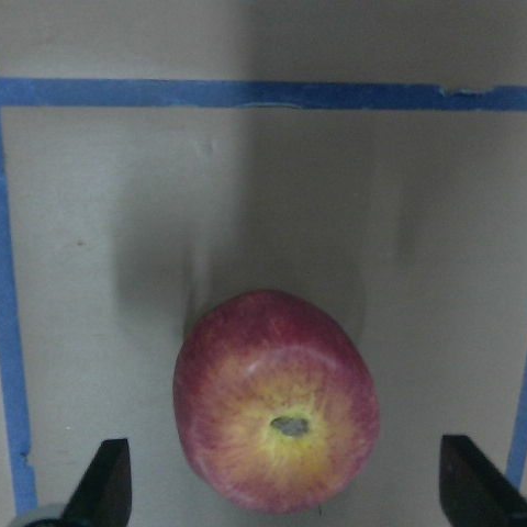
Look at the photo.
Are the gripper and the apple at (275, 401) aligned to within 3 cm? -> Yes
